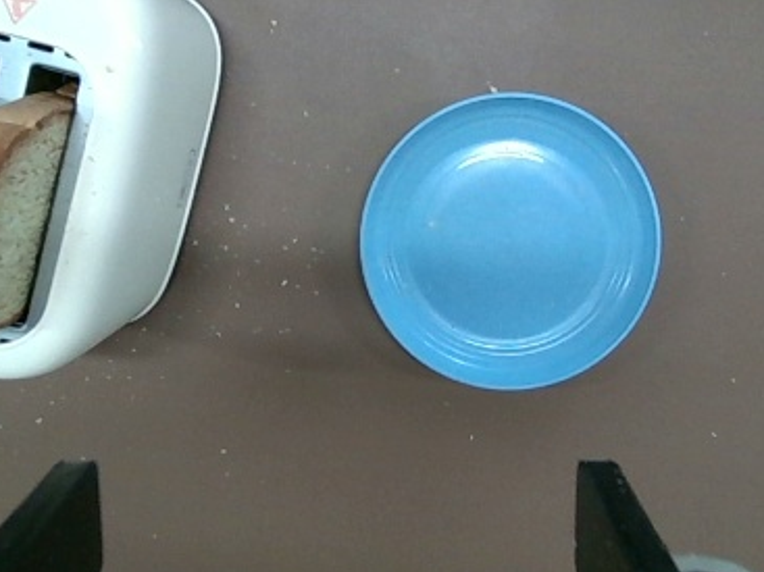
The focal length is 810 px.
[request] How wide does the blue plate measure, in inches? Number only.
[reply] 7.7
[request] Quick one: depth of the blue plate, in inches? Number only.
[reply] 21.4
